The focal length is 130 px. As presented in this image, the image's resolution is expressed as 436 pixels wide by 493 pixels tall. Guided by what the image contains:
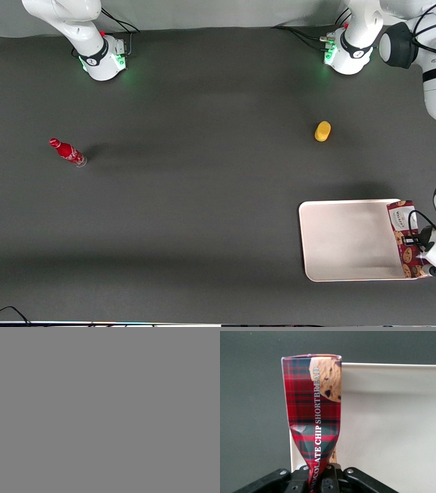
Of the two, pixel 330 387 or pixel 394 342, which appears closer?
pixel 330 387

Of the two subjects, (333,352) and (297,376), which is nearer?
(297,376)

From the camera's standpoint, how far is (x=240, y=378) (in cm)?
20.6

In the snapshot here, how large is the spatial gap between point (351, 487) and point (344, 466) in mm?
133

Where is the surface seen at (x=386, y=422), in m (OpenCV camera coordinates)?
(0.096, 0.015, 0.218)

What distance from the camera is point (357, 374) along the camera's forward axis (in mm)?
205

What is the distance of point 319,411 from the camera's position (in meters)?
0.10

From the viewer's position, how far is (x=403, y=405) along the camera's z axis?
21.3 centimetres

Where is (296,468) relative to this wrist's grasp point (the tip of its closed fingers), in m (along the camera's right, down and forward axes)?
(-0.045, 0.043, 0.065)

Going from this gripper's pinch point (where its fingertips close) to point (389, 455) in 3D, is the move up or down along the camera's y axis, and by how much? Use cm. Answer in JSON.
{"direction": "down", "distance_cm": 2.1}

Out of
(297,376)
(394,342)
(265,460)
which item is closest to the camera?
(297,376)

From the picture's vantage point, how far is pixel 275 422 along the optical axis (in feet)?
0.72

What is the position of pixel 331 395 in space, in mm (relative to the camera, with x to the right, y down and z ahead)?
(2, -14, 99)

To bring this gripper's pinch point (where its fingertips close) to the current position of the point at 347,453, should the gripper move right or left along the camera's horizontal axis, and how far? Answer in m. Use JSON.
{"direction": "right", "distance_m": 0.045}

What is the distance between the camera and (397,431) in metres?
0.22

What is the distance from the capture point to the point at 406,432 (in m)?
0.22

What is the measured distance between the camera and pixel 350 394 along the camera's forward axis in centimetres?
21.0

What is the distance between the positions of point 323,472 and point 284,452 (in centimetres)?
14.3

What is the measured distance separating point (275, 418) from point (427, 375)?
254 millimetres

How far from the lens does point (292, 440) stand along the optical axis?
22.3 cm

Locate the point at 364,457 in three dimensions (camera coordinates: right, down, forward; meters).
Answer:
(0.062, 0.077, 0.230)

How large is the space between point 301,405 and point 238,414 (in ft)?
0.57

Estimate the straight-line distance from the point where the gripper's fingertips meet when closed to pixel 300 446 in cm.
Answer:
6.8

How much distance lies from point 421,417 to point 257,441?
0.925 feet

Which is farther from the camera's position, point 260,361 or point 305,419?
point 260,361

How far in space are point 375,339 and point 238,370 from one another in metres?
0.22

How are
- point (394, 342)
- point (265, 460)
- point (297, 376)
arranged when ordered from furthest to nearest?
point (265, 460) → point (394, 342) → point (297, 376)
